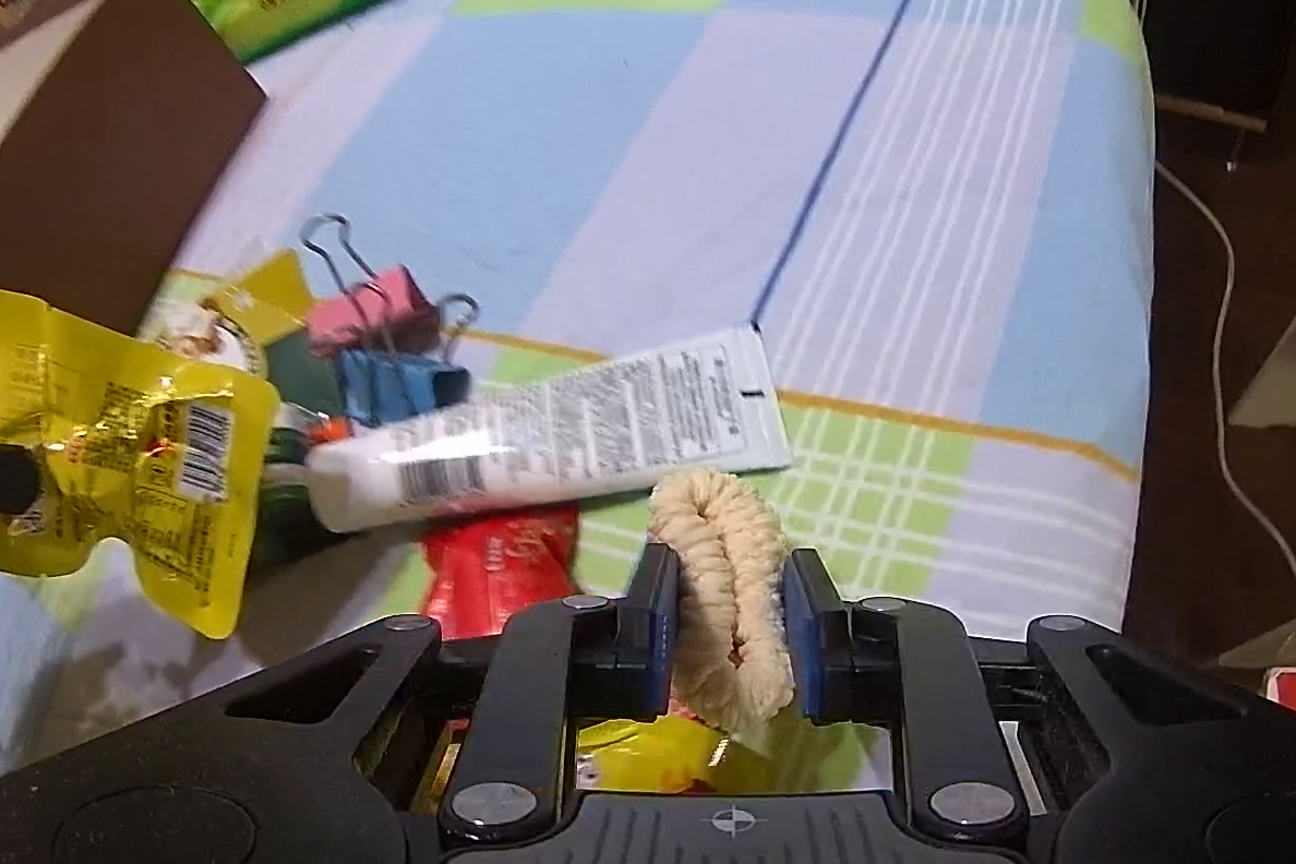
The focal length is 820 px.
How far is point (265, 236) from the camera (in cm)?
32.1
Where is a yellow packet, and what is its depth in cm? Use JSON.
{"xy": [148, 443], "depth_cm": 17.4}
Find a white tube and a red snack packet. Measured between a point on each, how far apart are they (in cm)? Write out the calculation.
White tube: pixel (610, 428), depth ≈ 22.4 cm
Red snack packet: pixel (494, 565), depth ≈ 19.3 cm
Gap across the image ≈ 4.1 cm
Depth gap = 22.4 - 19.3 = 3.1 cm
Total distance = √(gap across the image² + depth gap²) = √(4.1² + 3.1²) = 5.1 cm
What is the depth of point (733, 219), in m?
0.260
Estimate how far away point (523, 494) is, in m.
0.218
